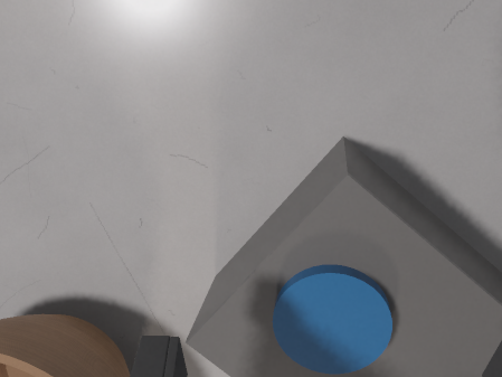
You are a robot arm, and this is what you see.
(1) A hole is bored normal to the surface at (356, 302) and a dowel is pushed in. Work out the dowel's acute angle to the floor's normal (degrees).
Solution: Approx. 0 deg
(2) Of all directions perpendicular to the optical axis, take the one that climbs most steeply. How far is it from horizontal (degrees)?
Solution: Approx. 20 deg
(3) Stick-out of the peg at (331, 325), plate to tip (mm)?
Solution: Approx. 6 mm
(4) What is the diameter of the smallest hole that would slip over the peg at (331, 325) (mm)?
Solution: Approx. 38 mm
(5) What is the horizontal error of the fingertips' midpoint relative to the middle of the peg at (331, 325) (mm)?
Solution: Approx. 14 mm
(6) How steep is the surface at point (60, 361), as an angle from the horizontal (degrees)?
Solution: Approx. 81 deg
